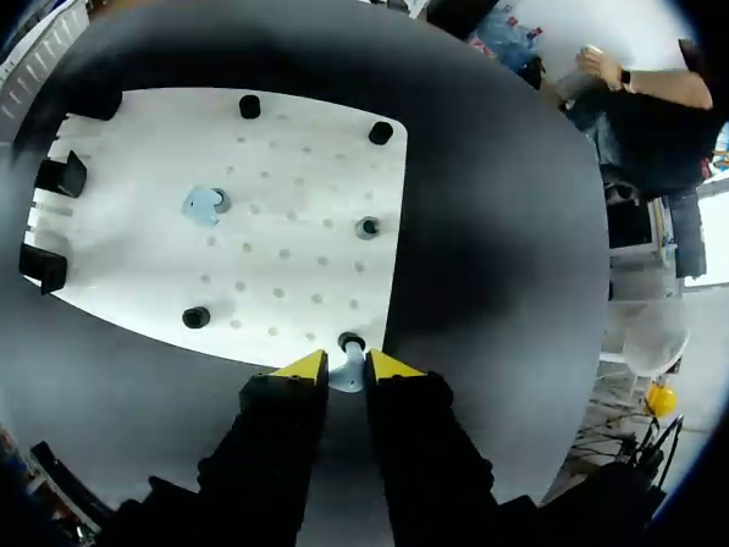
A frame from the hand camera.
Work out how much farther the point at 398,313 lies from the camera than the pale-blue earbud at 347,376 does. (Unit: metres) No need to be exact.
It's 0.05 m farther away.
depth of the point at 228,156
(Unit: metres) No need to be exact.
Its depth is about 0.12 m.
What's the range from the camera to the point at 213,407? (Unit: metres) No need to be exact.
Somewhere near 0.12 m.
Estimate the camera's range to the point at 342,397. (Unit: metres) No need to be exact.
I'd estimate 0.14 m.
